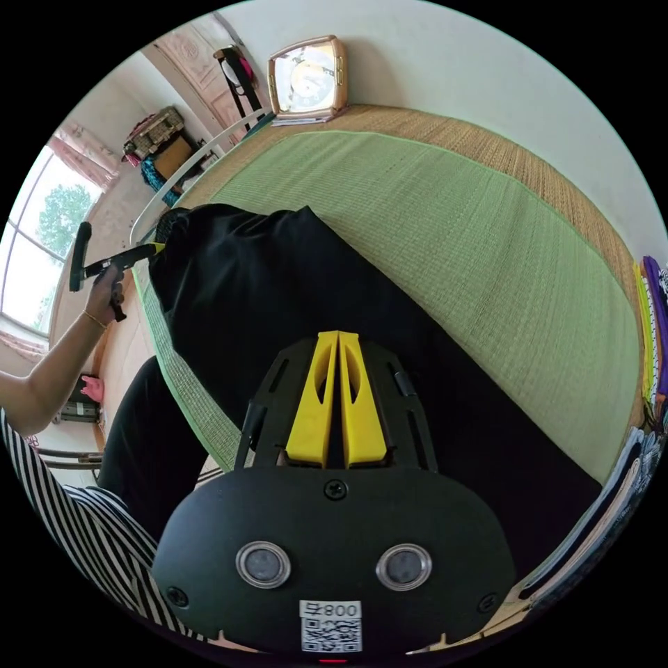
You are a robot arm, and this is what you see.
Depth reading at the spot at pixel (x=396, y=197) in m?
around 0.259 metres
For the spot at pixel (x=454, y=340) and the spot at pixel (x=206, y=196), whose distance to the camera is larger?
the spot at pixel (x=206, y=196)
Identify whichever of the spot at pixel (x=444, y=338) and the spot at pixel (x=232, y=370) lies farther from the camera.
the spot at pixel (x=232, y=370)
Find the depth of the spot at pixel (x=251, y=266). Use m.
around 0.268 metres
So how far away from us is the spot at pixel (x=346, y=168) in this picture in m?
around 0.303 metres
